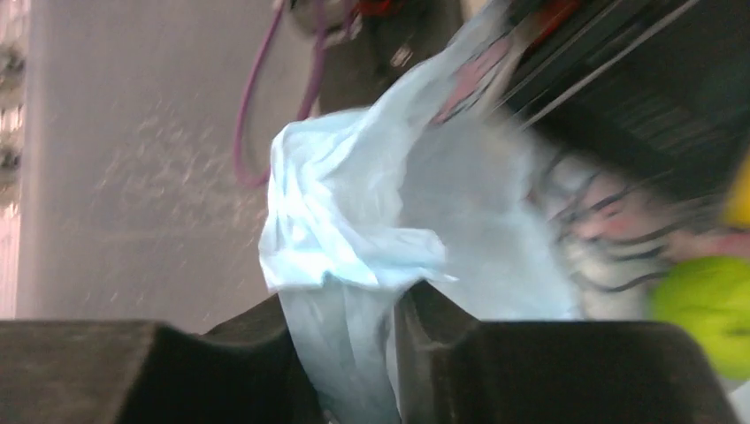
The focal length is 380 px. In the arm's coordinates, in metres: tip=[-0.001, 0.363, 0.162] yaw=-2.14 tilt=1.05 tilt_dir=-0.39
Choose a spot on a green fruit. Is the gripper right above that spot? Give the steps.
Green fruit: at (685, 291)
Where the gripper would land: (367, 258)
Error right in the picture ≈ 0.152 m
Error up in the picture ≈ -0.018 m
Picture right, in the arm's axes = (cos(yaw), sin(yaw)) = (cos(-2.14), sin(-2.14)) = (-0.539, -0.842)
Picture up, in the arm's axes = (-sin(yaw), cos(yaw)) = (0.842, -0.539)
Move = error right × picture right + error up × picture up = 0.152 × (-0.539, -0.842) + (-0.018) × (0.842, -0.539) = (-0.097, -0.118) m
Goal = tip + move = (-0.001, 0.363) + (-0.097, -0.118) = (-0.098, 0.245) m
Distance to move = √((-0.097)² + (-0.118)²) = 0.153 m
Lined up (within 0.02 m)? 0.153 ≥ 0.02, so no
